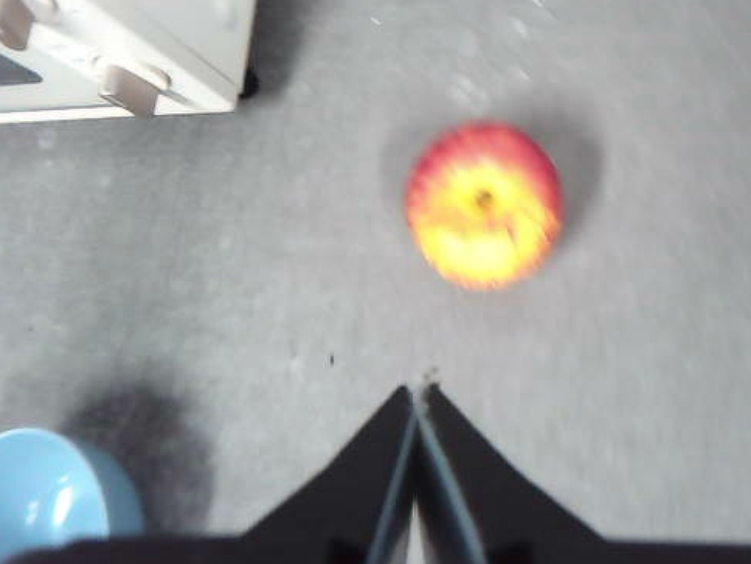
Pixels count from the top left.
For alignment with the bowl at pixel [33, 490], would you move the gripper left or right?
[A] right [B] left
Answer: [B]
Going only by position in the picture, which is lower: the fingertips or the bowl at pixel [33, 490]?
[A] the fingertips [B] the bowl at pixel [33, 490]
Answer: [B]
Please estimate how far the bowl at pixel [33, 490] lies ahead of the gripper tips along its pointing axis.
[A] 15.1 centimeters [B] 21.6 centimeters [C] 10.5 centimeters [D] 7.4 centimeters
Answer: [B]
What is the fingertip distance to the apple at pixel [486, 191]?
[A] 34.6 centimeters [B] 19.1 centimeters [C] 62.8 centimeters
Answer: [B]
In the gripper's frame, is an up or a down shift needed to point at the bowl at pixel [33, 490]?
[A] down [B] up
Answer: [A]
